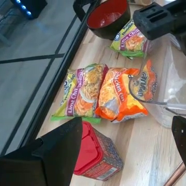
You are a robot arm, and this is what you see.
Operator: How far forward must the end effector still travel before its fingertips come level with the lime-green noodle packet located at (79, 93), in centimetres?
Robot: About 22.4 cm
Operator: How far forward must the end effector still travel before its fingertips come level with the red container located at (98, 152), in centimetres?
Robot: About 7.9 cm
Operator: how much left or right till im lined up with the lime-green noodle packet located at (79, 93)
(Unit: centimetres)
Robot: 8.2 cm left
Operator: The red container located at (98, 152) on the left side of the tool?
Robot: Yes
